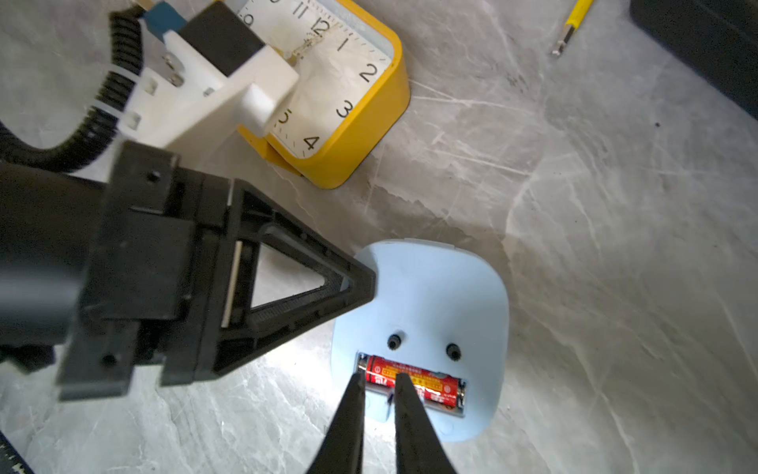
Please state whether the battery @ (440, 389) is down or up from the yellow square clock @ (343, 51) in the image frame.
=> down
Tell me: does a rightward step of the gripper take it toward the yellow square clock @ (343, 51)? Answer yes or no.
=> no
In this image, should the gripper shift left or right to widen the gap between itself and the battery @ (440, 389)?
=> left
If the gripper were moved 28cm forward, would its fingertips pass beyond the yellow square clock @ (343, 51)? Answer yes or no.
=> yes
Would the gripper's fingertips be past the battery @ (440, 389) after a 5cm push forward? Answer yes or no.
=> yes
